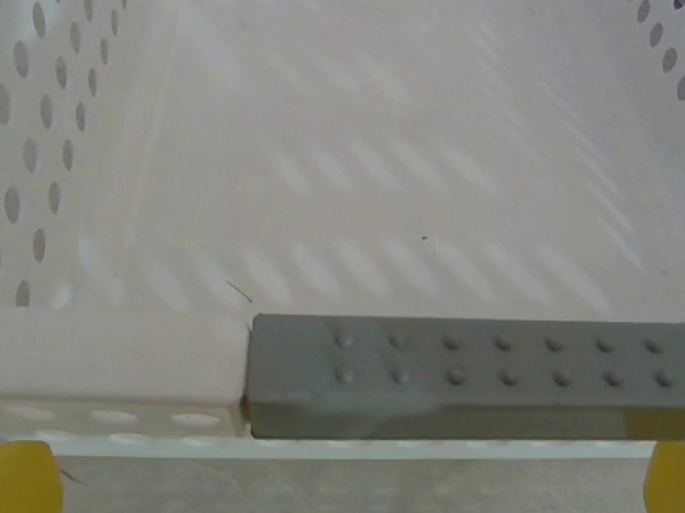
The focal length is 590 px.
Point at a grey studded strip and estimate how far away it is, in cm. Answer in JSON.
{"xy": [535, 375], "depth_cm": 6.9}
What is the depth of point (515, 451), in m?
0.14
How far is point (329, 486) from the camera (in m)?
0.14
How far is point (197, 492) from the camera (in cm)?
13.4
